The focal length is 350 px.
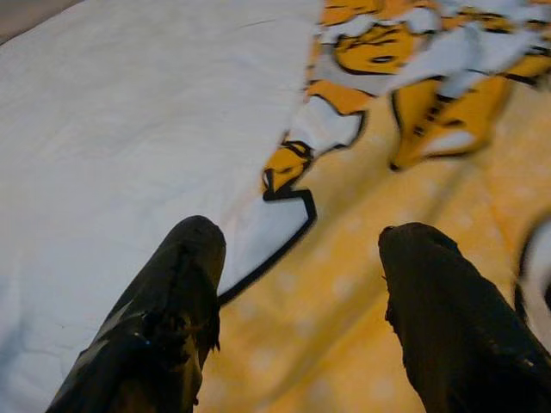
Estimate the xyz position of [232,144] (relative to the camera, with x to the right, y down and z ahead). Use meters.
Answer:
(-0.045, -0.064, 0.357)

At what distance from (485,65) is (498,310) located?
12.64 inches

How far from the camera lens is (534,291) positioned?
0.181 metres

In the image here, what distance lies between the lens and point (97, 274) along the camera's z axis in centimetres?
27.9

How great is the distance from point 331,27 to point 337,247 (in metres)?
0.399

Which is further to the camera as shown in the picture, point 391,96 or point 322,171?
point 391,96

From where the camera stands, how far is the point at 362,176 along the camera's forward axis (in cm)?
22.5

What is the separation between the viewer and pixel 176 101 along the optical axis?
0.446m

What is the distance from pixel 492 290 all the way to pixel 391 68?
35.5cm

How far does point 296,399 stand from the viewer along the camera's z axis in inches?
6.97

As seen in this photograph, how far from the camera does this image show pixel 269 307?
18.7 cm

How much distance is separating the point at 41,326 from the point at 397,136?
0.296 m

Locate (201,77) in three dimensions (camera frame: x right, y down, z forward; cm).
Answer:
(-10.3, -17.9, 48.1)

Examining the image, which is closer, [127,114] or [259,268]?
[259,268]

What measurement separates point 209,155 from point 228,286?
195 mm

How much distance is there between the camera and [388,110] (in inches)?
9.74

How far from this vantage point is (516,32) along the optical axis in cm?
35.5

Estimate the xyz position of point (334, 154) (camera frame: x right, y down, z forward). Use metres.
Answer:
(0.037, -0.033, 0.220)

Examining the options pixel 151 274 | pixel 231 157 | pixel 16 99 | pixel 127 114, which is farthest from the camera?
pixel 16 99

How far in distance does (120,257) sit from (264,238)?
15.1 centimetres

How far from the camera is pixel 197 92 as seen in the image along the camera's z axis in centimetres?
45.1

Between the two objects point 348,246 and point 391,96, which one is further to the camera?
point 391,96

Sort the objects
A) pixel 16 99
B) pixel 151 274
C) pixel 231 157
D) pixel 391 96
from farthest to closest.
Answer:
pixel 16 99 → pixel 231 157 → pixel 391 96 → pixel 151 274
